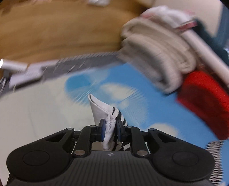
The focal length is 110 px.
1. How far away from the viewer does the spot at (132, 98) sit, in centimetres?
Approximately 52.2 centimetres.
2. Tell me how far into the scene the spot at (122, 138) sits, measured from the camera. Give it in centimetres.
Approximately 9.9 centimetres.
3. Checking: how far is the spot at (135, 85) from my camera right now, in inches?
Approximately 24.0 inches.
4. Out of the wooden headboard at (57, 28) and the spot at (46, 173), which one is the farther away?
The wooden headboard at (57, 28).
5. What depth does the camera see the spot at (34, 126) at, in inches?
Approximately 11.6 inches.
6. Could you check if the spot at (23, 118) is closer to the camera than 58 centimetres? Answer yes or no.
Yes.
